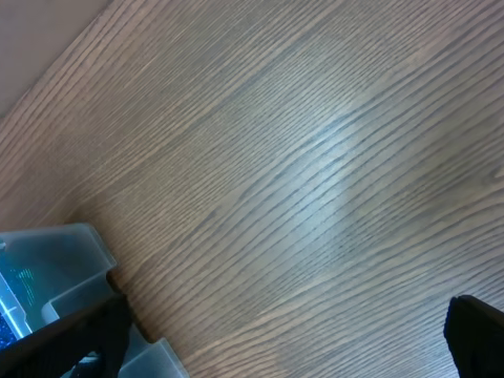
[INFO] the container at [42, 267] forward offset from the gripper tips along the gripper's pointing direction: 195 mm
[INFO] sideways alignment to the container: 242 mm to the left
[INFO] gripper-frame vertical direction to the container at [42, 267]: down
